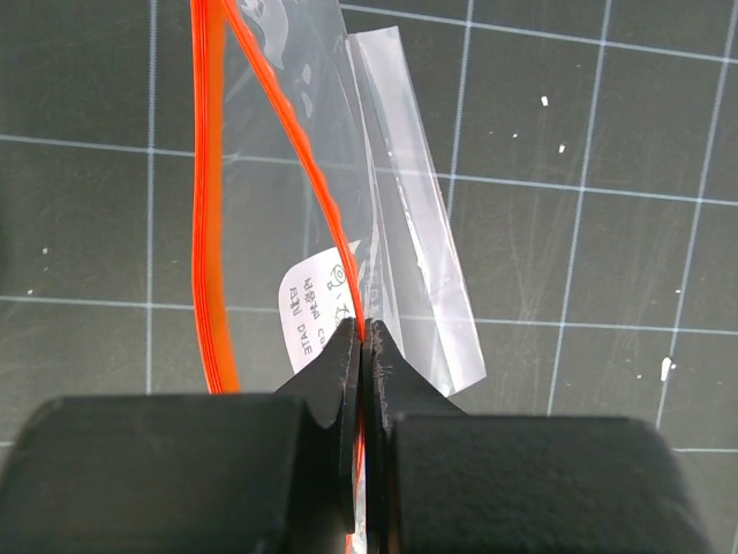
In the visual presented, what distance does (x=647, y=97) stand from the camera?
1.127 ft

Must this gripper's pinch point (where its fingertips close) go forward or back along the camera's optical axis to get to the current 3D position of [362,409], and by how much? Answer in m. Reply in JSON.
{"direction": "back", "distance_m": 0.054}

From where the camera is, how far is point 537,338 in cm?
36.3

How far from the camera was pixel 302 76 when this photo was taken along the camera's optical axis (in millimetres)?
308

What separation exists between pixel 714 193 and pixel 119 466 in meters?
0.452

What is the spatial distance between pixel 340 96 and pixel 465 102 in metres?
0.091

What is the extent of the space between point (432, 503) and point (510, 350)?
1.151 feet

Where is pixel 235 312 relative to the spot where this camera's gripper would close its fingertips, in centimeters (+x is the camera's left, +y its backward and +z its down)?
(9.6, -18.0, 0.8)

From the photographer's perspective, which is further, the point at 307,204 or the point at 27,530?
the point at 307,204

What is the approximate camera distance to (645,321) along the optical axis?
0.373 meters

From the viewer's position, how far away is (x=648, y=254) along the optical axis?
1.193 ft

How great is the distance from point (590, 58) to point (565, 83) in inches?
1.06

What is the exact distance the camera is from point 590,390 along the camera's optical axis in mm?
376

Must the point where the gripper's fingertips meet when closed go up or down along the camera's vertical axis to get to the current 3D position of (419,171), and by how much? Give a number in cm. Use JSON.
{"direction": "up", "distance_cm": 9.4}

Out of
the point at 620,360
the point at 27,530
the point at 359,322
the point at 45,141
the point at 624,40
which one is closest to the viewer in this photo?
the point at 27,530

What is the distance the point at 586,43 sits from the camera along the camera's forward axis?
0.331 metres

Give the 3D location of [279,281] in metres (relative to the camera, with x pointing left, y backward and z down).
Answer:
(0.066, -0.329, 0.003)

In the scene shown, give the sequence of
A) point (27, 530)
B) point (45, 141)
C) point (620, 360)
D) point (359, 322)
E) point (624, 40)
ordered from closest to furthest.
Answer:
point (27, 530) < point (359, 322) < point (45, 141) < point (624, 40) < point (620, 360)

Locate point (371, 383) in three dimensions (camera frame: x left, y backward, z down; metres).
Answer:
(0.000, -0.094, 0.022)

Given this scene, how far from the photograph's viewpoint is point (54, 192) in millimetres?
302

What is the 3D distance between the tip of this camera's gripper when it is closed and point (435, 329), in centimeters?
20.4

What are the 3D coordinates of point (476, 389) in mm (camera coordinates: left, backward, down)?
(-85, -363, 91)

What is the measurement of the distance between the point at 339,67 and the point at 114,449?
0.320 m

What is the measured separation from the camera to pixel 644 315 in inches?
14.63

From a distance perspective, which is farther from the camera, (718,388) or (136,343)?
(718,388)

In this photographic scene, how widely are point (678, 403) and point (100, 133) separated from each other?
50.2cm

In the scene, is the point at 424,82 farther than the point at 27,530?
Yes
